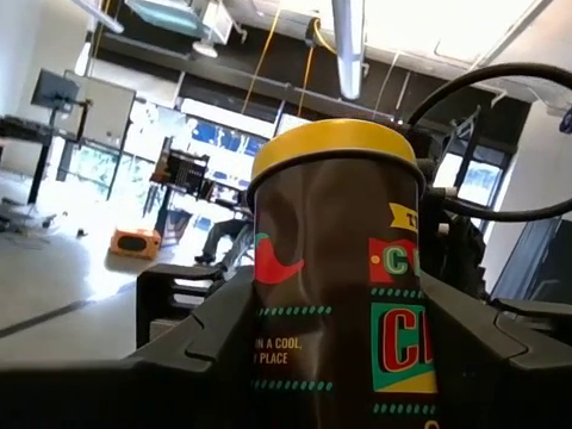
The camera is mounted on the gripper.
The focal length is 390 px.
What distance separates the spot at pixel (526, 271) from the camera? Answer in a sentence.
Its depth is about 3.37 meters.
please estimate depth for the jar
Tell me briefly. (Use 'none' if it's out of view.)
0.08 meters from the camera.
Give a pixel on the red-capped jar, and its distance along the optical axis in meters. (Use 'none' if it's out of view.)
none
